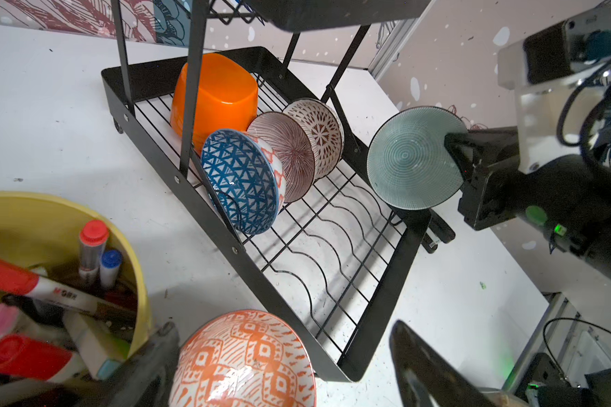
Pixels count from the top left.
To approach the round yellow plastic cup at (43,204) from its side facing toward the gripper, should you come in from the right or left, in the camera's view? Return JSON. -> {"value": "right"}
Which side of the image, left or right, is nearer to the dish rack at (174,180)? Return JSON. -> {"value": "left"}
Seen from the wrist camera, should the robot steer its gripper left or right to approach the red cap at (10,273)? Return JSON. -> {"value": "left"}
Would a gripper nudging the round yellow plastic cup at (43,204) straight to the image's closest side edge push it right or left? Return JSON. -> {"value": "left"}
